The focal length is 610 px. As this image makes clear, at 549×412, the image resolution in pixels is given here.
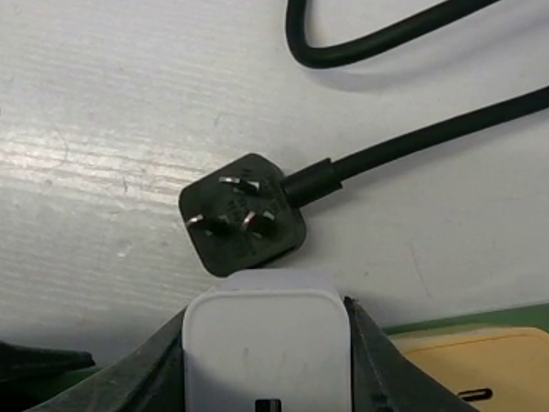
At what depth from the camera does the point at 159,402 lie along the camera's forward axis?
94mm

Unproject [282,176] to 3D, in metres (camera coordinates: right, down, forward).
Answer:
(0.003, -0.010, 0.203)

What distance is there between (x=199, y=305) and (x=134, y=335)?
0.352ft

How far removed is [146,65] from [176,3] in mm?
25

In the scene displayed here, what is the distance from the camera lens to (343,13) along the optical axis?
218 millimetres

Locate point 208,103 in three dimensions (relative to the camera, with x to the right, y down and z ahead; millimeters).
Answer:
(-24, -36, 220)

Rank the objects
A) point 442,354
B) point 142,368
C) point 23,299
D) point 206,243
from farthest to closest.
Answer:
point 23,299 → point 206,243 → point 442,354 → point 142,368

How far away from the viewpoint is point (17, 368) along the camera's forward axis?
0.561 feet

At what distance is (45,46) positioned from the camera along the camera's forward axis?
22.9 centimetres

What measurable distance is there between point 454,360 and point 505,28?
0.397ft

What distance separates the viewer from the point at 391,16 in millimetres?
216

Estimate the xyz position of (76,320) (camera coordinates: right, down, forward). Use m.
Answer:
(-0.071, 0.041, 0.218)

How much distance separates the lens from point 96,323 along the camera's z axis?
0.217 meters

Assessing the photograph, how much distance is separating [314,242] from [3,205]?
4.53 inches

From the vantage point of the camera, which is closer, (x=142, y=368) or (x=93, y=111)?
(x=142, y=368)

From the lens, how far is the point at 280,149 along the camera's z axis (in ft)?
0.707

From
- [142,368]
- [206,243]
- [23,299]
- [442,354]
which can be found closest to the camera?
[142,368]

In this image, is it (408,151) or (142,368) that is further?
(408,151)

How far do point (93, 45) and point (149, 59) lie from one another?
22mm

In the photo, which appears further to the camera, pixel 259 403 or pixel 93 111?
pixel 93 111

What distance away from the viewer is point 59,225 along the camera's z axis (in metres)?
0.222

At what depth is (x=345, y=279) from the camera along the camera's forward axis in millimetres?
208

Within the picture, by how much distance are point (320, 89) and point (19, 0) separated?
0.387 feet
